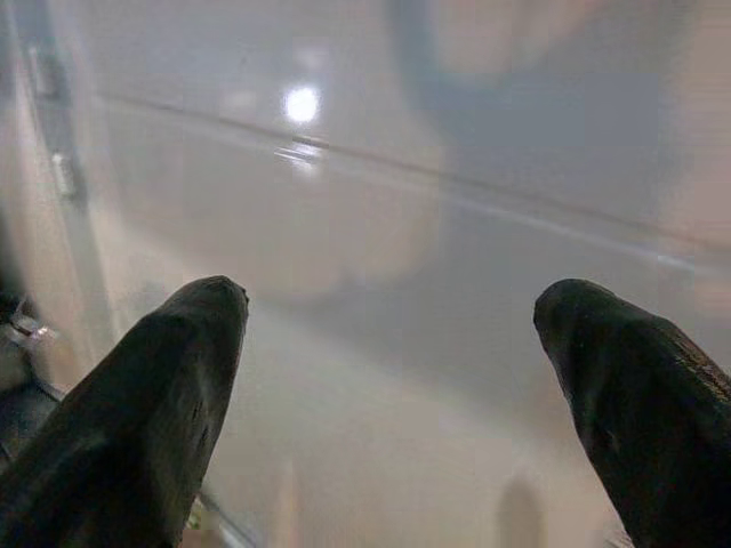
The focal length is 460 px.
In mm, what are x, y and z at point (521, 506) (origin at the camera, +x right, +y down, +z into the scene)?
(73, 113, 216)

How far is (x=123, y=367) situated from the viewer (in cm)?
6.2

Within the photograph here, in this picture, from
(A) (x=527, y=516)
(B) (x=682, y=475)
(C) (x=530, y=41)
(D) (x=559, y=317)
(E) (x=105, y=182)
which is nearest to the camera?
(B) (x=682, y=475)

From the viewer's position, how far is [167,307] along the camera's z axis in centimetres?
7.9

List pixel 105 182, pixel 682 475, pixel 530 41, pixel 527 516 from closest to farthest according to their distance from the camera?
pixel 682 475, pixel 530 41, pixel 527 516, pixel 105 182

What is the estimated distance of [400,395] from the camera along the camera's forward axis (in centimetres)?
24.9

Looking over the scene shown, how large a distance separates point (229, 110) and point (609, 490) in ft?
0.812

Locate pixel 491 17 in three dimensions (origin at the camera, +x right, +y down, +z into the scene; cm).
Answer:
(4.3, -8.6, 15.7)

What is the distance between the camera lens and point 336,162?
22.3cm

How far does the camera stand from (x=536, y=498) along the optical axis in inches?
8.11

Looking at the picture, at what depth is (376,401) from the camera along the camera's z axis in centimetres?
26.2

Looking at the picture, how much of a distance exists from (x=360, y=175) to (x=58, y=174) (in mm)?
304

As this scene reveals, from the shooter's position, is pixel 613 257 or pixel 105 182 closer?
pixel 613 257

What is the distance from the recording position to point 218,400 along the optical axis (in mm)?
80

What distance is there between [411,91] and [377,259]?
8.0 cm

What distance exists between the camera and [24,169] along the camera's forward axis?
0.440m

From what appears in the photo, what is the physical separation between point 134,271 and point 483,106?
0.332m

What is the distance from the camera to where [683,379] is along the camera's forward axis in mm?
63

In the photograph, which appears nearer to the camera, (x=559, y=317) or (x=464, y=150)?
(x=559, y=317)

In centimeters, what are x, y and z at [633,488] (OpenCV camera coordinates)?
(4.1, 3.4, 7.0)

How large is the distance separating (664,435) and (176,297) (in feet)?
0.272

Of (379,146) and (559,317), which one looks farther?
(379,146)

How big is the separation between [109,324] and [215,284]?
0.421 meters
